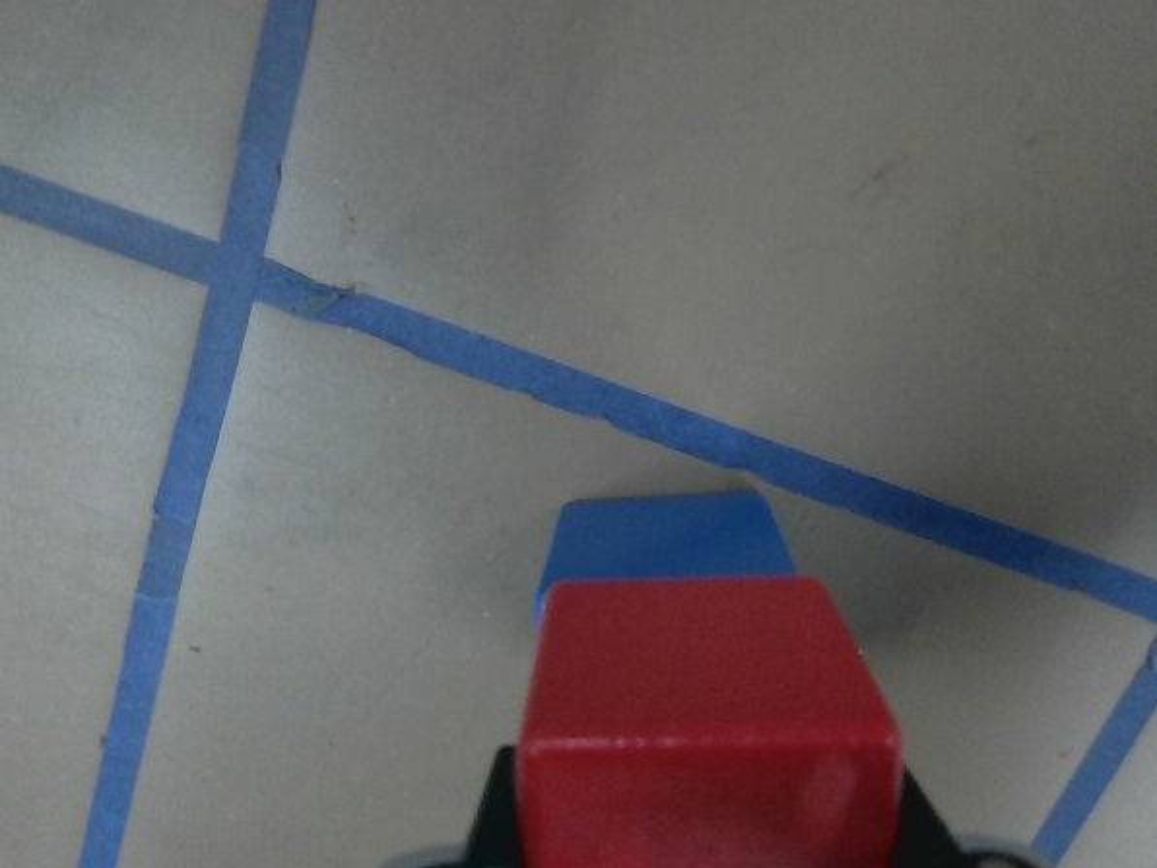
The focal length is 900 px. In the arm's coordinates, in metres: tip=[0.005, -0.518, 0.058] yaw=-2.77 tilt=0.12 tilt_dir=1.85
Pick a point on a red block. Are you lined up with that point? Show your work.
Red block: at (709, 758)
Going straight down, the gripper lands at: (676, 640)
Offset right in the picture: about 0.000 m
Offset up in the picture: about 0.030 m, ignoring height (the point only appears below the landing spot because of the viewpoint)
Picture right, in the arm's axes = (cos(yaw), sin(yaw)) = (cos(-2.77), sin(-2.77)) = (-0.932, -0.363)
Picture up, in the arm's axes = (-sin(yaw), cos(yaw)) = (0.363, -0.932)
Move = offset right * picture right + offset up * picture up = 0.000 * (-0.932, -0.363) + 0.030 * (0.363, -0.932) = (0.011, -0.028) m
New position = tip + move = (0.005, -0.518) + (0.011, -0.028) = (0.016, -0.546) m
Length of the move = sqrt(0.011^2 + (-0.028)^2) = 0.030 m
Lined up (within 0.02 m)? 0.030 >= 0.02, so no
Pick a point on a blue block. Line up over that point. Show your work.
Blue block: at (674, 534)
Going straight down, the gripper lands at: (676, 640)
Offset right in the picture: about -0.001 m
Offset up in the picture: about 0.035 m
Picture right, in the arm's axes = (cos(yaw), sin(yaw)) = (cos(-2.77), sin(-2.77)) = (-0.932, -0.363)
Picture up, in the arm's axes = (-sin(yaw), cos(yaw)) = (0.363, -0.932)
Move = offset right * picture right + offset up * picture up = -0.001 * (-0.932, -0.363) + 0.035 * (0.363, -0.932) = (0.014, -0.032) m
New position = tip + move = (0.005, -0.518) + (0.014, -0.032) = (0.019, -0.550) m
Length of the move = sqrt(0.014^2 + (-0.032)^2) = 0.035 m
Lined up already (within 0.02 m)? 0.035 >= 0.02, so no
